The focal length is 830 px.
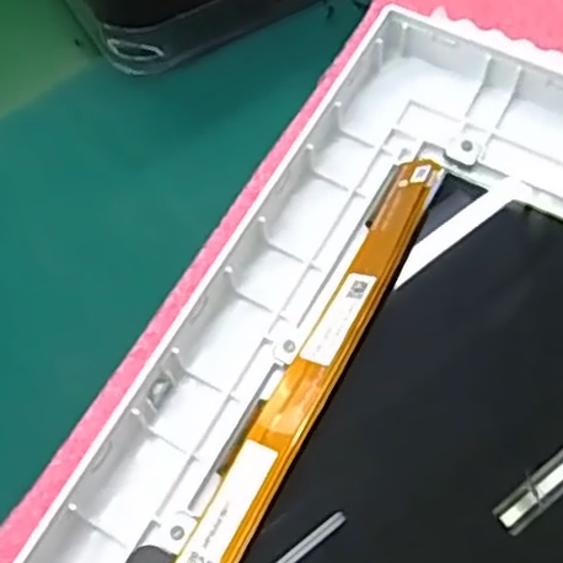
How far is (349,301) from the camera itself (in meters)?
0.241

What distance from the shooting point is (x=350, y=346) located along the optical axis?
0.765ft

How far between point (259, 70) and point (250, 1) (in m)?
0.027

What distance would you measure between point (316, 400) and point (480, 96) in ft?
0.410

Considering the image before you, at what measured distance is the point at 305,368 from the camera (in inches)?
9.18

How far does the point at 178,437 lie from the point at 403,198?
9.7 centimetres

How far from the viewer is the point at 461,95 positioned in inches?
11.16

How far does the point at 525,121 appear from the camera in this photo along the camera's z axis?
0.279 m

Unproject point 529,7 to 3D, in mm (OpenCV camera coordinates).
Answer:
(95, -105, 320)

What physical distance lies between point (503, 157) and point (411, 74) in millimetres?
45

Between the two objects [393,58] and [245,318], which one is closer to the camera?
[245,318]

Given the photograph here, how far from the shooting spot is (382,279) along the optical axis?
0.241 m

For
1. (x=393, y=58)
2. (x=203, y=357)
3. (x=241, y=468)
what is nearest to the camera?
(x=241, y=468)

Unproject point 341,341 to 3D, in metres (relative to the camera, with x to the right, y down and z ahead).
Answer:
(0.017, 0.017, 0.233)

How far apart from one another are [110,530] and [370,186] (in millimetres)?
131

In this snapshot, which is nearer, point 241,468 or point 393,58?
point 241,468

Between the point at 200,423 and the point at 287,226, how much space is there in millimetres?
69

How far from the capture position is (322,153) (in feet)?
0.903

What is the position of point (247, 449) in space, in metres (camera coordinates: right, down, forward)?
(-0.009, 0.045, 0.224)

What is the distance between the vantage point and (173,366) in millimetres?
237

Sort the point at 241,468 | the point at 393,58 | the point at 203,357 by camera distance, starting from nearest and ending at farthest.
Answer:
the point at 241,468, the point at 203,357, the point at 393,58

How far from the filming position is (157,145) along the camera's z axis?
32.3cm
